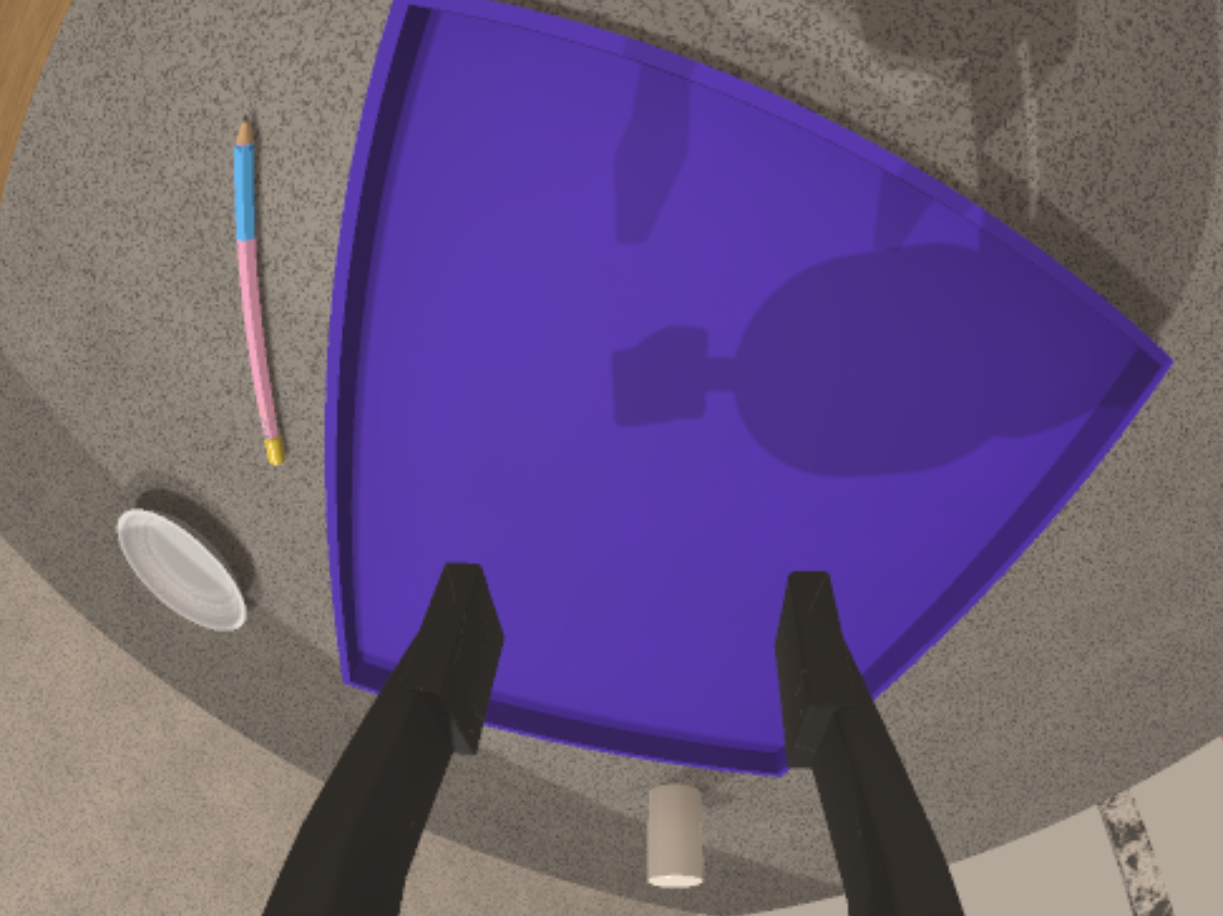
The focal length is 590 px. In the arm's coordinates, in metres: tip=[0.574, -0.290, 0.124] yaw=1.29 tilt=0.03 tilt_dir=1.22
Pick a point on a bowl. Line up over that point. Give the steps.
Bowl: at (182, 569)
Going straight down, the gripper lands at: (648, 402)
Error right in the picture ≈ -0.265 m
Error up in the picture ≈ -0.094 m
Picture right, in the arm's axes = (cos(yaw), sin(yaw)) = (cos(1.29), sin(1.29)) = (0.277, 0.961)
Picture up, in the arm's axes = (-sin(yaw), cos(yaw)) = (-0.961, 0.277)
Move = error right × picture right + error up × picture up = -0.265 × (0.277, 0.961) + (-0.094) × (-0.961, 0.277) = (0.017, -0.281) m
New position = tip + move = (0.574, -0.290) + (0.017, -0.281) = (0.591, -0.571) m
Length of the move = √(0.017² + (-0.281)²) = 0.282 m
Lined up before moving (within 0.02 m)? 0.282 ≥ 0.02, so no
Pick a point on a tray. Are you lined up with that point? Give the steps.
Tray: at (678, 381)
Going straight down, the gripper lands at: (648, 402)
Error right in the picture ≈ 0.009 m
Error up in the picture ≈ 0.008 m
Picture right, in the arm's axes = (cos(yaw), sin(yaw)) = (cos(1.29), sin(1.29)) = (0.277, 0.961)
Picture up, in the arm's axes = (-sin(yaw), cos(yaw)) = (-0.961, 0.277)
Move = error right × picture right + error up × picture up = 0.009 × (0.277, 0.961) + 0.008 × (-0.961, 0.277) = (-0.005, 0.011) m
New position = tip + move = (0.574, -0.290) + (-0.005, 0.011) = (0.569, -0.279) m
Length of the move = √((-0.005)² + 0.011²) = 0.012 m
Lined up (within 0.02 m)? 0.012 < 0.02, so yes
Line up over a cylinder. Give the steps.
Cylinder: at (675, 836)
Going straight down, the gripper lands at: (648, 402)
Error right in the picture ≈ 0.008 m
Error up in the picture ≈ -0.305 m
Picture right, in the arm's axes = (cos(yaw), sin(yaw)) = (cos(1.29), sin(1.29)) = (0.277, 0.961)
Picture up, in the arm's axes = (-sin(yaw), cos(yaw)) = (-0.961, 0.277)
Move = error right × picture right + error up × picture up = 0.008 × (0.277, 0.961) + (-0.305) × (-0.961, 0.277) = (0.295, -0.077) m
New position = tip + move = (0.574, -0.290) + (0.295, -0.077) = (0.869, -0.367) m
Length of the move = √(0.295² + (-0.077)²) = 0.305 m
Lined up before moving (within 0.02 m)? 0.305 ≥ 0.02, so no
